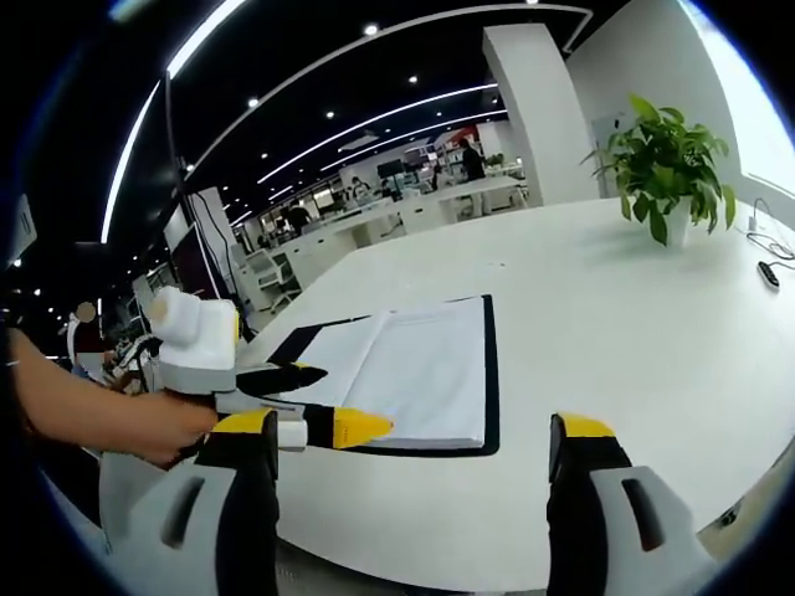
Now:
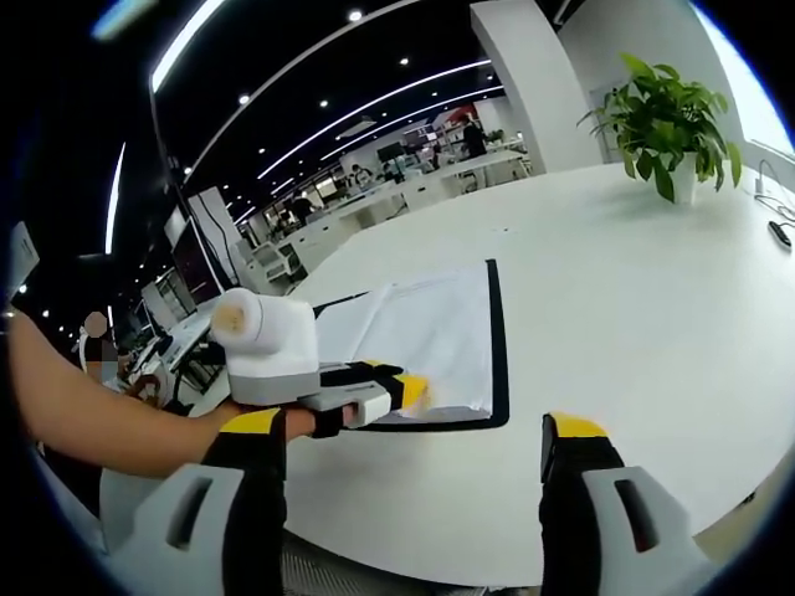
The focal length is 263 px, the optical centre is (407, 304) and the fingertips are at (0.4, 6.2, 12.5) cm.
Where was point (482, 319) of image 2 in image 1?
[477, 354]
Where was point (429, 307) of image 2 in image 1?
[426, 338]
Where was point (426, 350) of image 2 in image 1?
[424, 381]
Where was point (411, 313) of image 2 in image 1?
[410, 342]
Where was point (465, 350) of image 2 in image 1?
[461, 383]
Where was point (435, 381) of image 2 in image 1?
[431, 411]
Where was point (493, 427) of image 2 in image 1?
[485, 455]
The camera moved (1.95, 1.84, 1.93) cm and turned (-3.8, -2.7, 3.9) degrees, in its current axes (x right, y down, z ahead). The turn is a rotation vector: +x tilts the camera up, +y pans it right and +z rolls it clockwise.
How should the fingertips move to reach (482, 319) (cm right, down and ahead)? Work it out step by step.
Match in image 1: (477, 354)
Lens distortion: too large to triangulate
Depth ≈ 31.1 cm
Right of the camera ≈ 9.1 cm
Down from the camera ≈ 1.8 cm
Offset = (right, down, depth) - fingertips = (9.1, 1.8, 31.1) - (0.4, 6.2, 12.5) = (8.7, -4.4, 18.6) cm
Between the fingers? no
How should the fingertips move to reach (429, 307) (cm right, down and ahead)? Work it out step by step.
Match in image 1: (426, 338)
Lens distortion: small
Without the rotation = (426, 338) rotated by (3.8, 2.7, -3.9) degrees = (440, 319)
Disparity in y = 319 - 307 = 12 px
Pixels from centre = 319 - 304 = 15 px
Depth = (focal length × move down - pixels from centre × move ahead) / disparity = (263 × 1.84 - 15 × 1.93) / 12 = (483.92 - 28.95) / 12 = 454.97 / 12 = 37.9 cm
Right of the camera = (x - centre x) × depth / focal length = (429 - 407) × 37.9 / 263 = 3.2 cm
Down from the camera = (y - centre y) × depth / focal length = (307 - 304) × 37.9 / 263 = 0.4 cm
Offset = (right, down, depth) - fingertips = (3.2, 0.4, 37.9) - (0.4, 6.2, 12.5) = (2.8, -5.8, 25.4) cm
Between the fingers? no
